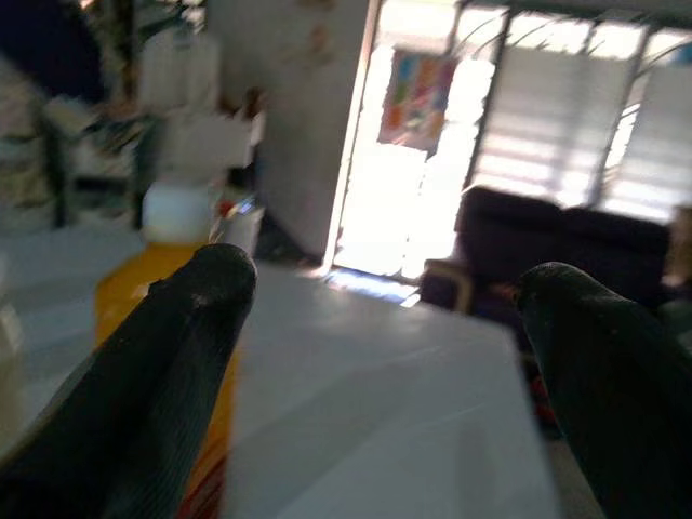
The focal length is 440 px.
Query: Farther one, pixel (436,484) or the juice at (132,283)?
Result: That would be pixel (436,484).
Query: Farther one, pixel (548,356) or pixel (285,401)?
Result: That would be pixel (285,401).
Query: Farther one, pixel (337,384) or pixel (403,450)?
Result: That would be pixel (337,384).
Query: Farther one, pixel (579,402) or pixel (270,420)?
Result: That would be pixel (270,420).
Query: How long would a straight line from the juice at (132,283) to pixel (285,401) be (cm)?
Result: Straight line: 25.6 cm.
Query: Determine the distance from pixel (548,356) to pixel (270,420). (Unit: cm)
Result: My estimate is 31.2 cm.
